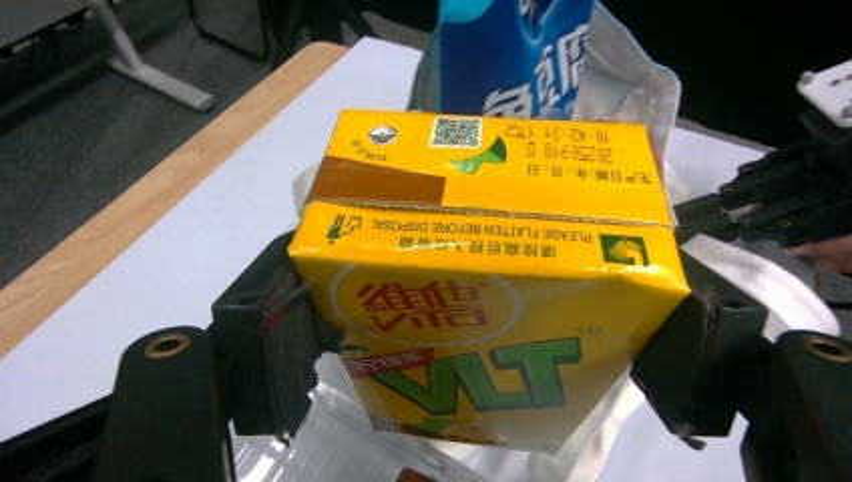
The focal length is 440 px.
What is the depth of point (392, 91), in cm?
48.0
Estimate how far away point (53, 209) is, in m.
1.201
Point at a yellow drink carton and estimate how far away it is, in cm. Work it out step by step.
Position in the image: (483, 302)
Endpoints: (299, 272), (688, 293)
Apparent size = sqrt((688 - 299)^2 + (293 - 272)^2) = 390 px
Physical size ≈ 6.7 cm
Depth = focal length * physical size / apparent size = 440 * 6.7 / 390 = 7.6 cm
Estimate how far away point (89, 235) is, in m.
0.395
